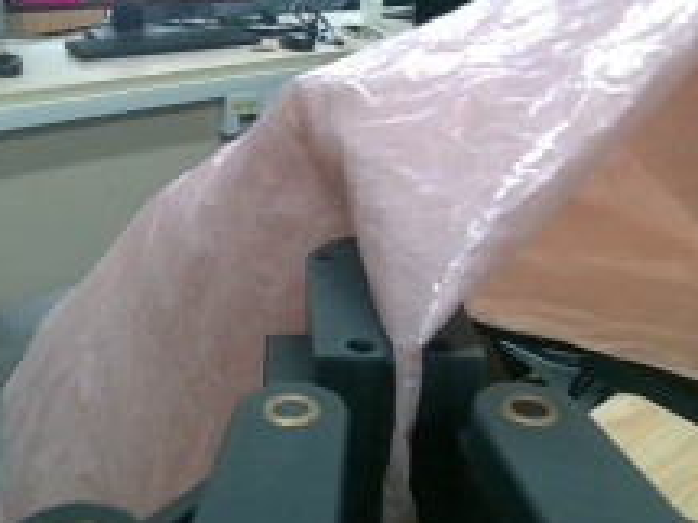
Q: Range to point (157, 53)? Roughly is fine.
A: 5 feet
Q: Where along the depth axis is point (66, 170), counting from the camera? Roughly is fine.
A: 4 feet
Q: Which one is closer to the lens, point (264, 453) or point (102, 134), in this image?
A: point (264, 453)
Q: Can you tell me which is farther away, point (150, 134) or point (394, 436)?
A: point (150, 134)
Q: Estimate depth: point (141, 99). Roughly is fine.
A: 4 feet
